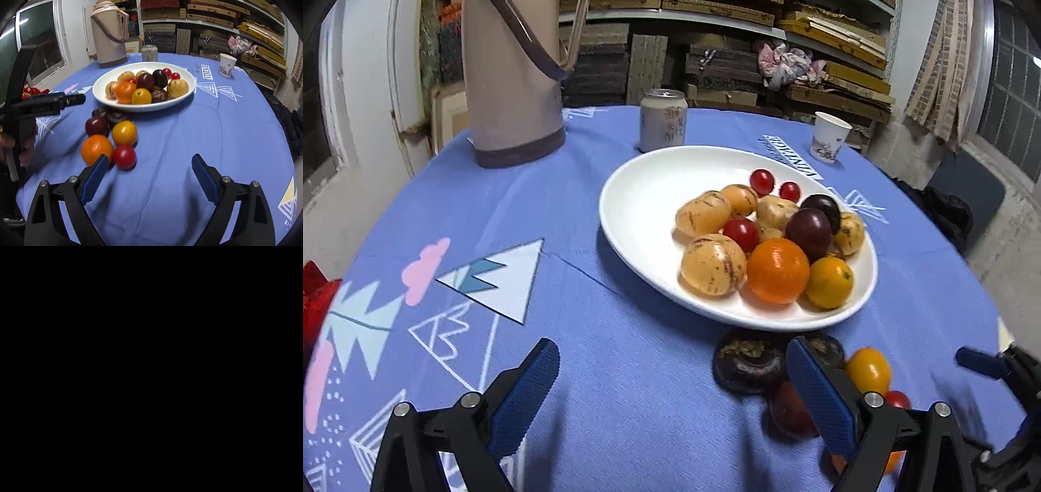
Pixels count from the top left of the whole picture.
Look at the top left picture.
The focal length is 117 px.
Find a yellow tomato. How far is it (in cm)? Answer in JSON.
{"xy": [124, 132], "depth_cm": 15.7}
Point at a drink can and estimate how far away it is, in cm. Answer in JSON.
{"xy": [149, 53], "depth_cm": 37.7}
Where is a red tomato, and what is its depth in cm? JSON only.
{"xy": [124, 156], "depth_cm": 13.6}
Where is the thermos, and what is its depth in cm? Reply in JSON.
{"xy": [109, 36], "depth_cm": 36.6}
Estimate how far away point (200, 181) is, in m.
0.087
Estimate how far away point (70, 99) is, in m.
0.136
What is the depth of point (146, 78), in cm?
20.8
